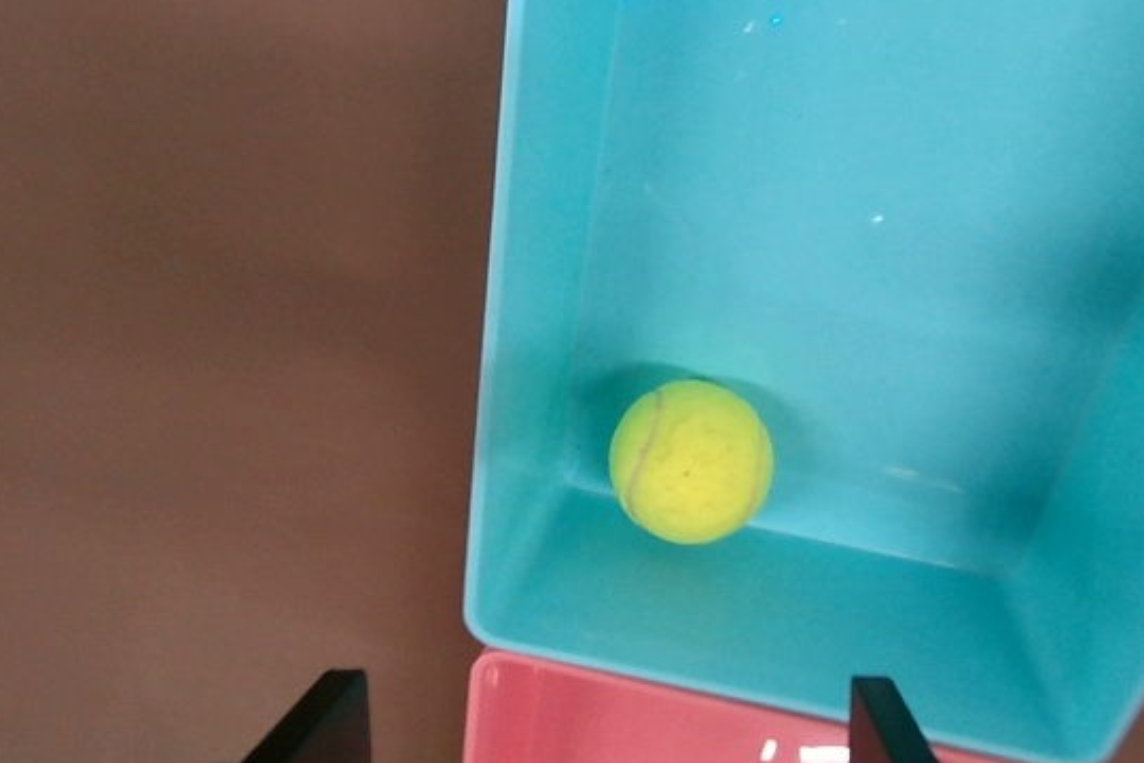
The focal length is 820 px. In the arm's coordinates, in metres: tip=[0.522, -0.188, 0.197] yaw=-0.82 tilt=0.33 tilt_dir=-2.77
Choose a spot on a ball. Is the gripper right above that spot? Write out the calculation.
Ball: pixel (693, 463)
Going straight down, the gripper lands at: (698, 340)
Gap right in the picture ≈ 0.002 m
Gap up in the picture ≈ -0.028 m
Picture right, in the arm's axes = (cos(yaw), sin(yaw)) = (cos(-0.82), sin(-0.82)) = (0.682, -0.731)
Picture up, in the arm's axes = (-sin(yaw), cos(yaw)) = (0.731, 0.682)
Move = gap right × picture right + gap up × picture up = 0.002 × (0.682, -0.731) + (-0.028) × (0.731, 0.682) = (-0.019, -0.021) m
Goal = tip + move = (0.522, -0.188) + (-0.019, -0.021) = (0.503, -0.209) m
Distance to move = √((-0.019)² + (-0.021)²) = 0.028 m
Lined up (within 0.02 m)? 0.028 ≥ 0.02, so no
